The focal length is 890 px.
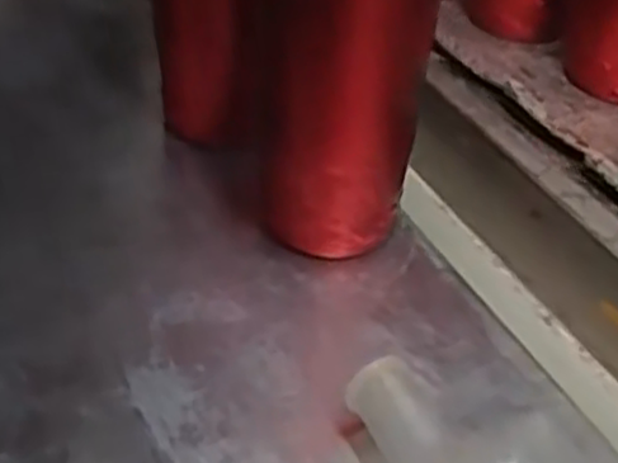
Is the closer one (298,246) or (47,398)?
(47,398)

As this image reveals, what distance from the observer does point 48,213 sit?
50.9cm

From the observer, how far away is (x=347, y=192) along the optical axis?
0.464m

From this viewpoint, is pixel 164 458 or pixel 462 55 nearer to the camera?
pixel 164 458

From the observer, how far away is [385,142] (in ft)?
1.486

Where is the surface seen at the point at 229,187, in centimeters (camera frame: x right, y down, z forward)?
(-4.6, -2.6, 52.1)

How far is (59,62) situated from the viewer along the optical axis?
631 millimetres

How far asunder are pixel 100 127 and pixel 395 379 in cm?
30.6

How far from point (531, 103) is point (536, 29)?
0.354 ft

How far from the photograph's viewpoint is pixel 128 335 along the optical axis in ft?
1.454

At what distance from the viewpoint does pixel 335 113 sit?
43.9 centimetres

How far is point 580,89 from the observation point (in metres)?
0.594

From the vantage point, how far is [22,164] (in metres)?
0.537

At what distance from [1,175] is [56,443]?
0.646 feet

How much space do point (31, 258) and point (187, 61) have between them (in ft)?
0.553

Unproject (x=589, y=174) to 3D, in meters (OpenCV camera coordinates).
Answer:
(0.164, -0.033, 0.516)

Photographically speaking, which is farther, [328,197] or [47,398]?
[328,197]

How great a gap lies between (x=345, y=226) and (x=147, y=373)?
0.129m

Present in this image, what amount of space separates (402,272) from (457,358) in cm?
6.2

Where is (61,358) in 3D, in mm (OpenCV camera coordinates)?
(-115, 59, 424)

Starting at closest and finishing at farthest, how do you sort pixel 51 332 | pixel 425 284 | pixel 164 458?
pixel 164 458
pixel 51 332
pixel 425 284

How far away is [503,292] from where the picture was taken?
53.4 cm

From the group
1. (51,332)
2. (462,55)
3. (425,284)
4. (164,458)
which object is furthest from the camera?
(462,55)
